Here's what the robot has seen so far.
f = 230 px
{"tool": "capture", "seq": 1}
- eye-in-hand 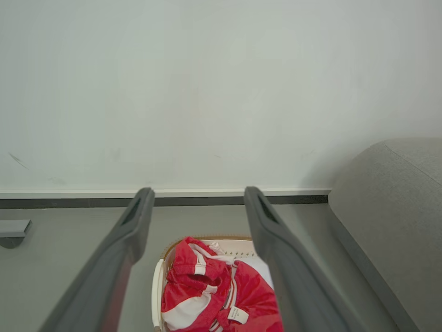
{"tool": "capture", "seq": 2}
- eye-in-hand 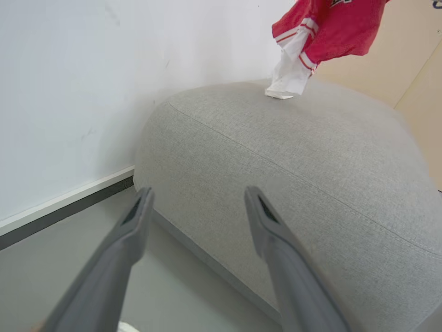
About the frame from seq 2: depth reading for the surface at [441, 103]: 119.5 centimeters
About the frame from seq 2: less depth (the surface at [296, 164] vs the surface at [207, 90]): The surface at [296, 164]
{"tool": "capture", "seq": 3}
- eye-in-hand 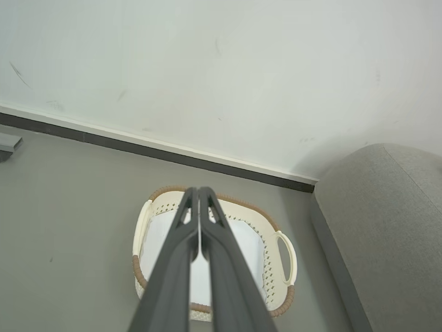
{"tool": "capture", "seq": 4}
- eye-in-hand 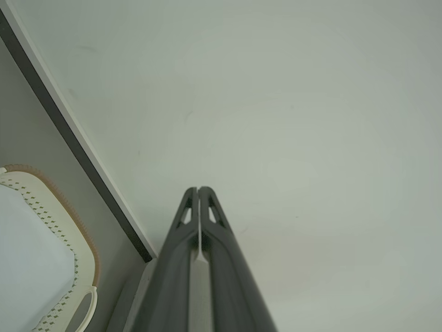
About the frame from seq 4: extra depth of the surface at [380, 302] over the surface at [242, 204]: 22.6 centimeters
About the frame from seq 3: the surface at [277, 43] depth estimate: 55.3 centimeters
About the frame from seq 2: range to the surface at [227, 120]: 39.3 centimeters
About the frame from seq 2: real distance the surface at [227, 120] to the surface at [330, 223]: 22.0 centimeters
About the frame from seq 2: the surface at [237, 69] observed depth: 85.8 centimeters
